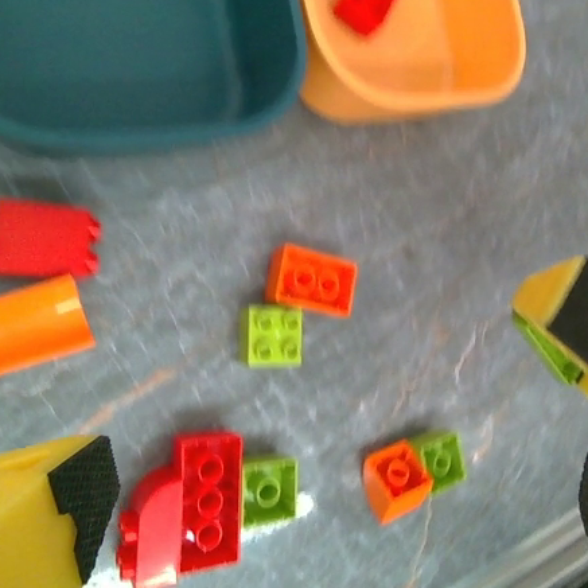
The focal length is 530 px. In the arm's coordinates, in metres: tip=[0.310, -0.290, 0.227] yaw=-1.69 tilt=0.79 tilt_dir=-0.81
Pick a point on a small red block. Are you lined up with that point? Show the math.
Small red block: pixel (39, 238)
Going straight down, the gripper lands at: (132, 380)
Gap right in the picture ≈ -0.046 m
Gap up in the picture ≈ 0.065 m
Picture right, in the arm's axes = (cos(yaw), sin(yaw)) = (cos(-1.69), sin(-1.69)) = (-0.119, -0.993)
Picture up, in the arm's axes = (-sin(yaw), cos(yaw)) = (0.993, -0.119)
Move = gap right · picture right + gap up · picture up = -0.046 · (-0.119, -0.993) + 0.065 · (0.993, -0.119) = (0.070, 0.038) m
Goal = tip + move = (0.310, -0.290) + (0.070, 0.038) = (0.380, -0.252) m
Length of the move = √(0.070² + 0.038²) = 0.080 m
Lined up (within 0.02 m)? 0.080 ≥ 0.02, so no
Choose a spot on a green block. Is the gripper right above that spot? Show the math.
Green block: pixel (272, 328)
Going straight down, the gripper lands at: (132, 380)
Gap right in the picture ≈ 0.069 m
Gap up in the picture ≈ 0.025 m
Picture right, in the arm's axes = (cos(yaw), sin(yaw)) = (cos(-1.69), sin(-1.69)) = (-0.119, -0.993)
Picture up, in the arm's axes = (-sin(yaw), cos(yaw)) = (0.993, -0.119)
Move = gap right · picture right + gap up · picture up = 0.069 · (-0.119, -0.993) + 0.025 · (0.993, -0.119) = (0.017, -0.071) m
Goal = tip + move = (0.310, -0.290) + (0.017, -0.071) = (0.327, -0.361) m
Length of the move = √(0.017² + (-0.071)²) = 0.073 m
Lined up (within 0.02 m)? 0.073 ≥ 0.02, so no
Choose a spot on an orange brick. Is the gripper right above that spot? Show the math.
Orange brick: pixel (397, 483)
Going straight down, the gripper lands at: (132, 380)
Gap right in the picture ≈ 0.148 m
Gap up in the picture ≈ -0.068 m
Picture right, in the arm's axes = (cos(yaw), sin(yaw)) = (cos(-1.69), sin(-1.69)) = (-0.119, -0.993)
Picture up, in the arm's axes = (-sin(yaw), cos(yaw)) = (0.993, -0.119)
Move = gap right · picture right + gap up · picture up = 0.148 · (-0.119, -0.993) + (-0.068) · (0.993, -0.119) = (-0.085, -0.139) m
Goal = tip + move = (0.310, -0.290) + (-0.085, -0.139) = (0.225, -0.429) m
Length of the move = √((-0.085)² + (-0.139)²) = 0.163 m
Lined up (within 0.02 m)? 0.163 ≥ 0.02, so no
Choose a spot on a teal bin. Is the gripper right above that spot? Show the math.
Teal bin: pixel (71, 46)
Going straight down, the gripper lands at: (132, 380)
Gap right in the picture ≈ -0.037 m
Gap up in the picture ≈ 0.171 m
Picture right, in the arm's axes = (cos(yaw), sin(yaw)) = (cos(-1.69), sin(-1.69)) = (-0.119, -0.993)
Picture up, in the arm's axes = (-sin(yaw), cos(yaw)) = (0.993, -0.119)
Move = gap right · picture right + gap up · picture up = -0.037 · (-0.119, -0.993) + 0.171 · (0.993, -0.119) = (0.174, 0.016) m
Goal = tip + move = (0.310, -0.290) + (0.174, 0.016) = (0.484, -0.274) m
Length of the move = √(0.174² + 0.016²) = 0.175 m
Lined up (within 0.02 m)? 0.175 ≥ 0.02, so no
